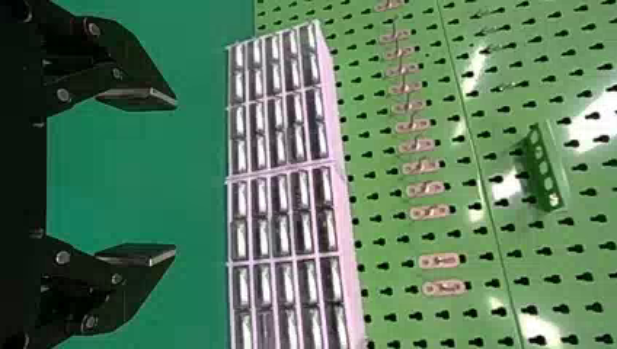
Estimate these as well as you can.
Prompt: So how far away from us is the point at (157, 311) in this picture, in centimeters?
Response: 42.9 cm

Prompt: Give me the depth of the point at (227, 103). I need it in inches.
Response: 27.1 in

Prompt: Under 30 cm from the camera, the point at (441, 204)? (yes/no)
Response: no

